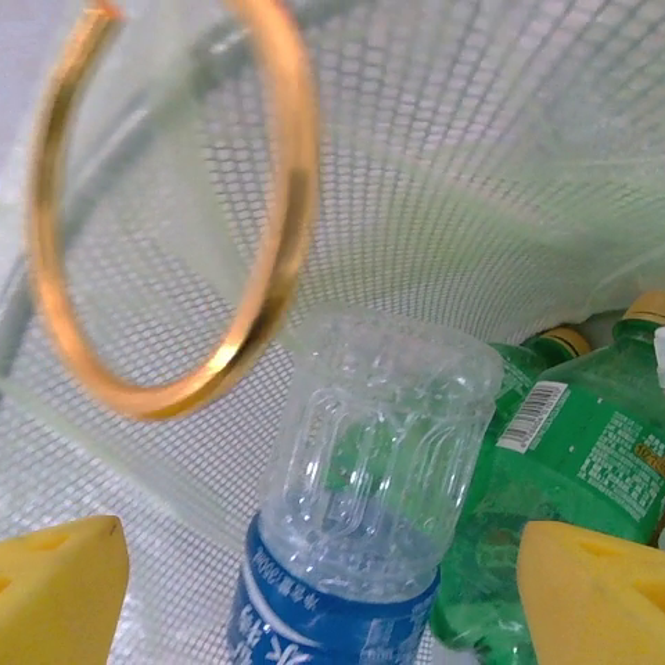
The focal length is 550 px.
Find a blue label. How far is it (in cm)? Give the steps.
Pixel: (287, 622)
Endpoints: (237, 588), (419, 643)
Apparent size = √((419 − 237)² + (643 − 588)²) = 190 px
Actual size ≈ 5.5 cm
Depth = focal length × actual size / apparent size = 550 × 5.5 / 190 = 15.9 cm
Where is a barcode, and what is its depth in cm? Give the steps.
Pixel: (546, 394)
Endpoints: (510, 449), (553, 383)
Apparent size = √((553 − 510)² + (449 − 383)²) = 79 px
Actual size ≈ 3.0 cm
Depth = focal length × actual size / apparent size = 550 × 3.0 / 79 = 20.9 cm
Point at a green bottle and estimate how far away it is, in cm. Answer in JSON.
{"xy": [583, 457], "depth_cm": 18.1}
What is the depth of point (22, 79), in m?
0.32
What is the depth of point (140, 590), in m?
0.17
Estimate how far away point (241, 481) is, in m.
0.18
